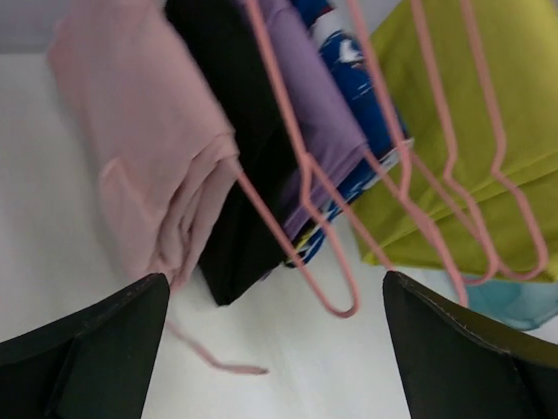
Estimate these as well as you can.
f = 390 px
Q1. How far forward along the gripper's axis does the point at (510, 130) sit relative to the gripper's fingertips? In cm, please.
A1. 19.3 cm

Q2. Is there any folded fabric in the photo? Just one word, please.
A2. Yes

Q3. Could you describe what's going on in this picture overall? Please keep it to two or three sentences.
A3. Several folded pieces of fabric in different colours stand side by side in a wire rack on a white surface. Two dark gripper fingers reach in from the bottom of the view.

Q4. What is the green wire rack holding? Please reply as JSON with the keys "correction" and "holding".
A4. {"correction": "The wire rack is pink, not green.", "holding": "folded pieces of fabric"}

